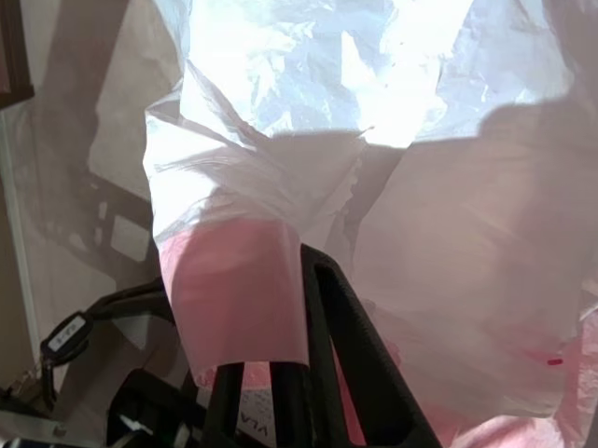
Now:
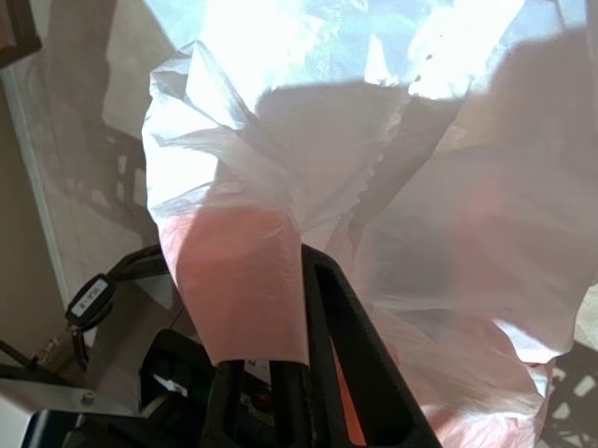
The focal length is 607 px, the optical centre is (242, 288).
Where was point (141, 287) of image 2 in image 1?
[117, 327]
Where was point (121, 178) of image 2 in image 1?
[101, 223]
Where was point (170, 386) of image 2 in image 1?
[136, 427]
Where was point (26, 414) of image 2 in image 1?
out of view
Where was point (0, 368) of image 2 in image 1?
out of view
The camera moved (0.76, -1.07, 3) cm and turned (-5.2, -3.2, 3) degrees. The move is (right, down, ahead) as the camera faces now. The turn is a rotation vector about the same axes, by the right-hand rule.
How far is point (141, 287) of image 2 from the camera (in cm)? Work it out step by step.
Same point in image 1: (117, 327)
Lens distortion: small
Corrected for the turn = (117, 327) rotated by (5.2, 3.2, -3) degrees = (153, 277)
Disparity in x = 153 - 141 = 12 px
Pixels from centre = 153 - 242 = -89 px
Depth = (focal length × move right - pixels from centre × move ahead) / disparity = (607 × 0.76 - (-89) × 3) / 12 = (461.32 - (-267)) / 12 = 728.32 / 12 = 60.7 cm
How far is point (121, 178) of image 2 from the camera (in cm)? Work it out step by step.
Same point in image 1: (101, 223)
Lens distortion: small
Corrected for the turn = (101, 223) rotated by (5.2, 3.2, -3) degrees = (130, 174)
Disparity in x = 130 - 121 = 9 px, too small to triangulate
Depth by eye ≈ 91.2 cm
